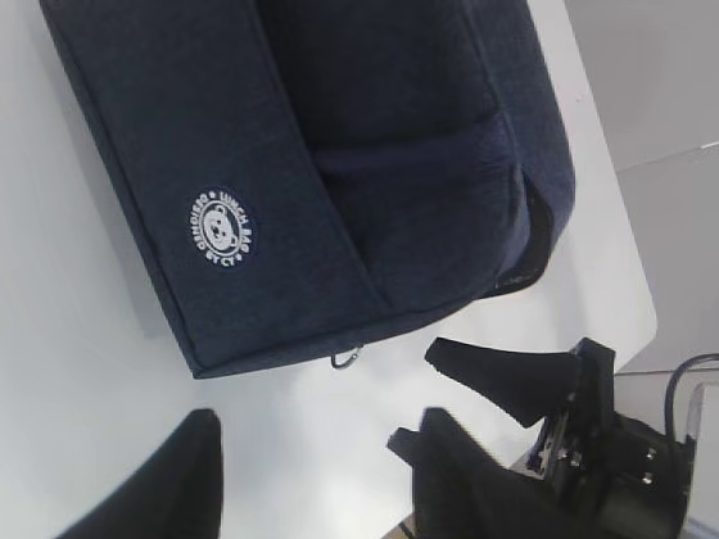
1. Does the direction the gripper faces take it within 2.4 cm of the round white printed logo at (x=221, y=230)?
Nope.
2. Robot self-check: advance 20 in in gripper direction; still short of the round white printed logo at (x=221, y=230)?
Nope.
